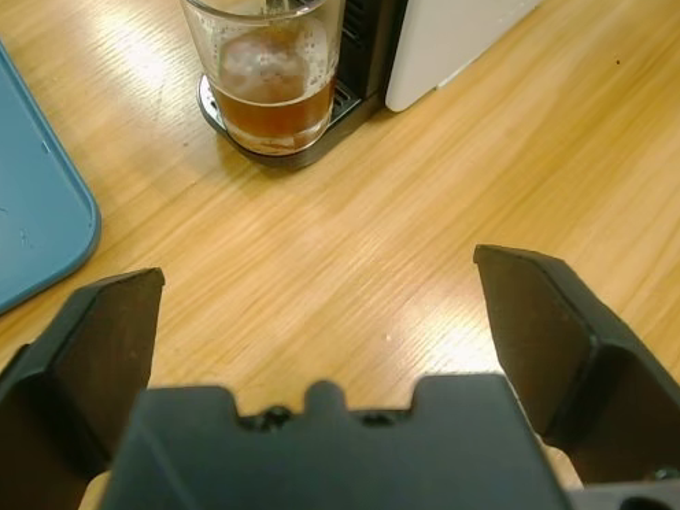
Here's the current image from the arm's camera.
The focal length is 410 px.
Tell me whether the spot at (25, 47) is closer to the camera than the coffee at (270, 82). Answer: no
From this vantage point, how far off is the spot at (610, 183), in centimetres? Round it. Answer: Somewhere near 28 cm.
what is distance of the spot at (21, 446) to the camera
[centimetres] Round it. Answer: Around 6 cm.
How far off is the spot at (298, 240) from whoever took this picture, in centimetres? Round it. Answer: 24 cm, roughly.
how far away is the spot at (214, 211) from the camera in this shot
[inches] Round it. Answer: About 10 in from the camera.
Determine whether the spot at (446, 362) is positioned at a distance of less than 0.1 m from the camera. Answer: no
